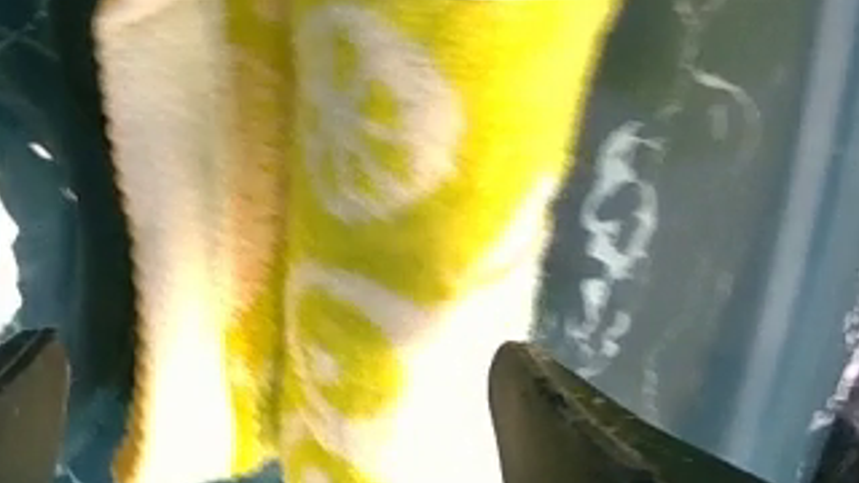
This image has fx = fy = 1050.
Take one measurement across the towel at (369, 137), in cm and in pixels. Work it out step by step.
Actual size ≈ 7.1 cm
Edges: (105, 103), (563, 162)
Apparent size = √((563 − 105)² + (162 − 103)²) = 462 px
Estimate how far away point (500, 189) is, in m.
0.153
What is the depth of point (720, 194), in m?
0.281
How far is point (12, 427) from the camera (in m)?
0.121
